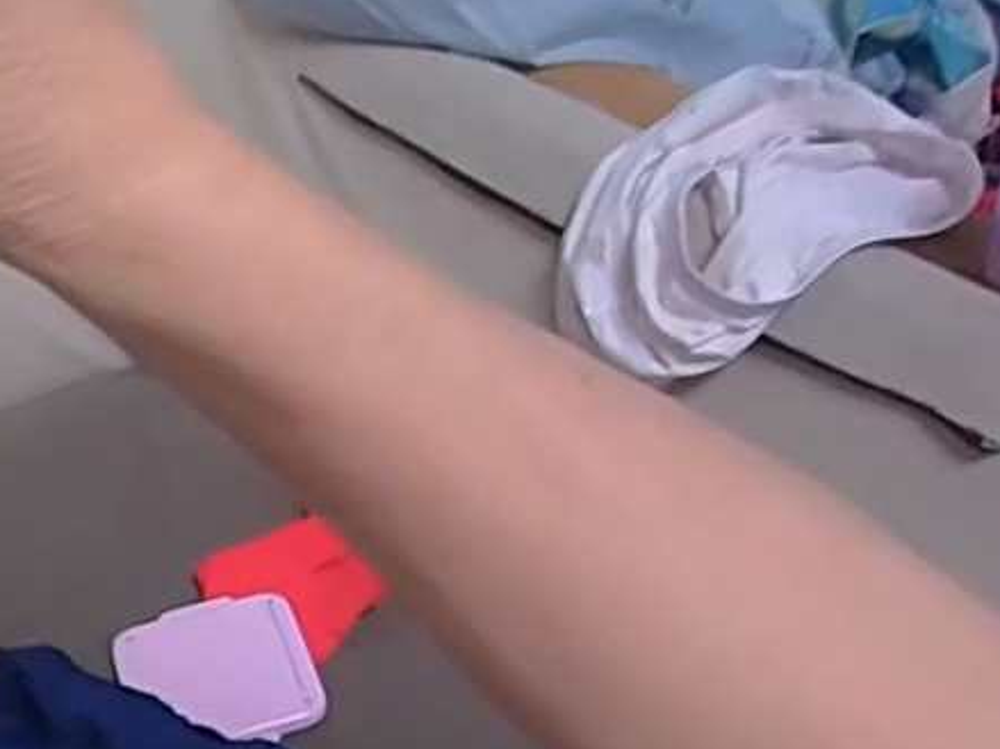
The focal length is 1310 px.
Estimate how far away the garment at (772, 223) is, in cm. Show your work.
Opposite edges: (568, 336), (923, 119)
Real size ≈ 23.5 cm
Apparent size = √((923 − 568)² + (336 − 119)²) = 416 px
Distance from the camera = focal length × real size ÷ apparent size = 1310 × 23.5 ÷ 416 = 74.0 cm
